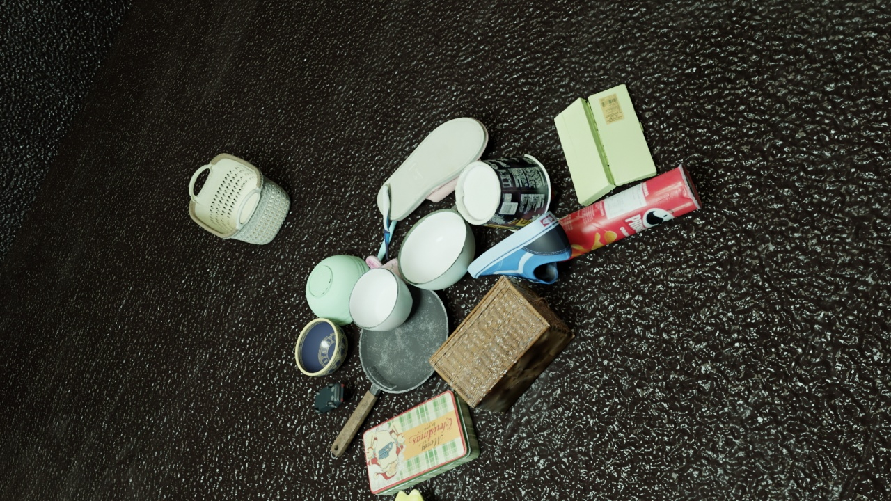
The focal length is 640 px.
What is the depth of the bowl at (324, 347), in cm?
125.7
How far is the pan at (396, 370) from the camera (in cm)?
117.0
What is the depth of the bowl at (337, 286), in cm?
129.4
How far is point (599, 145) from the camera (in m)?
1.042
